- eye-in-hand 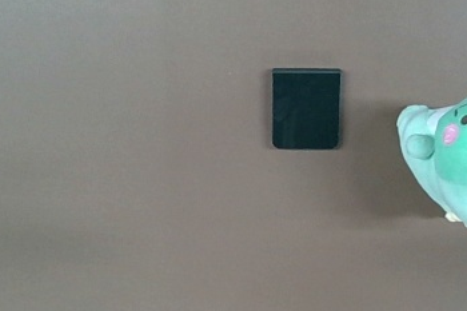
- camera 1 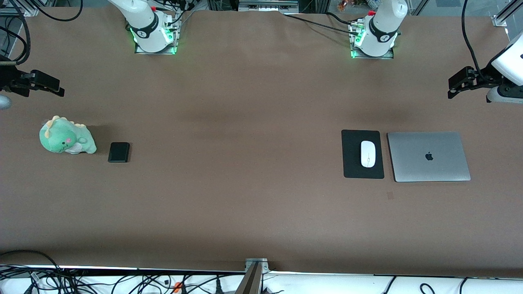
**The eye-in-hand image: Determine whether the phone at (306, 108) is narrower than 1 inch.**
No

